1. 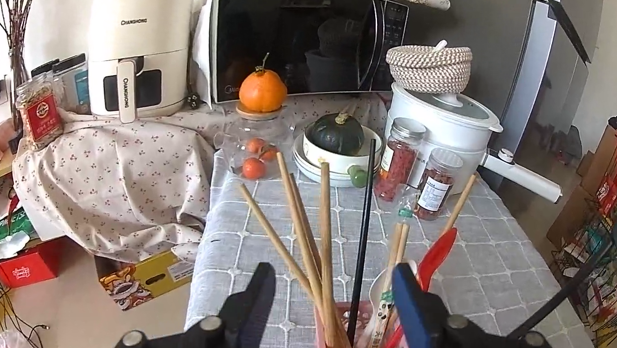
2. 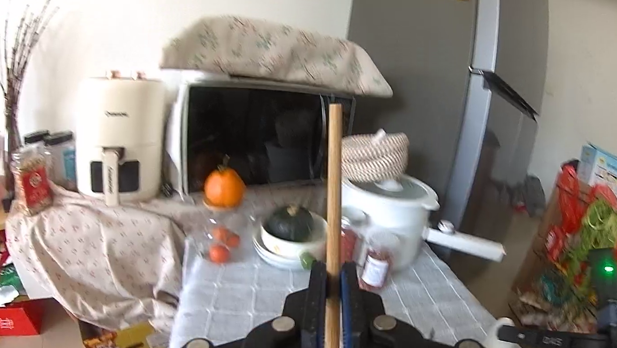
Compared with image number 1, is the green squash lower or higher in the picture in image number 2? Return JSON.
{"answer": "lower"}
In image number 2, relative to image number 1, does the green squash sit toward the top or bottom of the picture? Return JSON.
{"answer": "bottom"}
